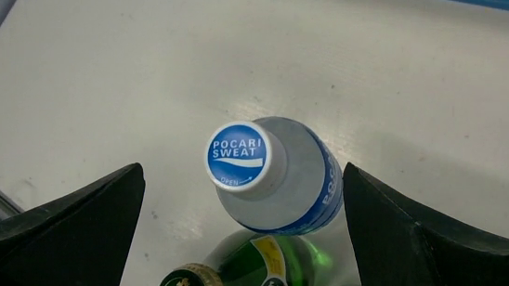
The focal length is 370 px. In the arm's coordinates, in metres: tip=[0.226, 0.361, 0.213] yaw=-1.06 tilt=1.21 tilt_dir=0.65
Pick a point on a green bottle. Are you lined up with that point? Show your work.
Green bottle: pixel (254, 279)
Where the gripper would land, going straight down: (241, 175)
Gap right in the image ~ -0.019 m (as if seen from straight overhead; perspective puts the point's pixel right of the landing spot)
Gap up in the image ~ -0.046 m
Image right, in the arm's axes = (cos(yaw), sin(yaw)) = (cos(-1.06), sin(-1.06)) = (0.489, -0.872)
Image up, in the arm's axes = (-sin(yaw), cos(yaw)) = (0.872, 0.489)
Move = gap right * image right + gap up * image up = -0.019 * (0.489, -0.872) + (-0.046) * (0.872, 0.489) = (-0.049, -0.006) m
Target = tip + move = (0.226, 0.361) + (-0.049, -0.006) = (0.177, 0.355) m
Length of the move = sqrt((-0.049)**2 + (-0.006)**2) = 0.049 m
Lined up (within 0.02 m)? 0.049 >= 0.02, so no
